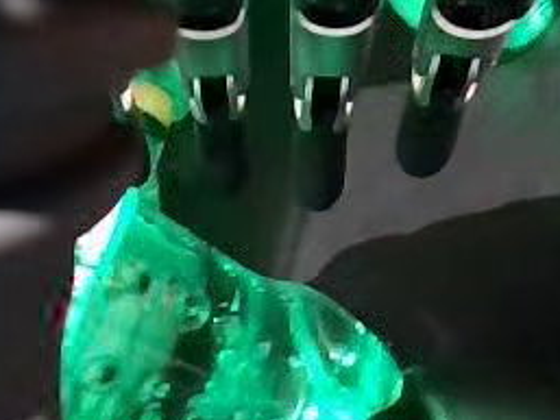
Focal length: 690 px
Find the depth of the surface at (478, 31).
(A) 0.067 metres (B) 0.129 metres
(B)
Please report the distance between the lens and the surface at (53, 236).
(A) 0.030 metres (B) 0.016 metres (C) 0.057 metres
(C)
I want to know how far the surface at (101, 190) is from the camera.
(A) 0.124 metres (B) 0.060 metres
(B)
From the camera, how far is the surface at (341, 22)?
(A) 0.599 metres (B) 0.135 metres (C) 0.285 metres
(B)
If I'm looking through this camera, how far away is the surface at (38, 55)?
(A) 0.051 metres (B) 0.011 metres (C) 0.024 metres (D) 0.005 metres
(A)
How far from the camera would you say the surface at (46, 283) is?
(A) 0.229 metres (B) 0.059 metres (C) 0.451 metres (D) 0.116 metres
(B)
Please estimate how far the surface at (101, 190) lies from the surface at (46, 283).
0.010 metres
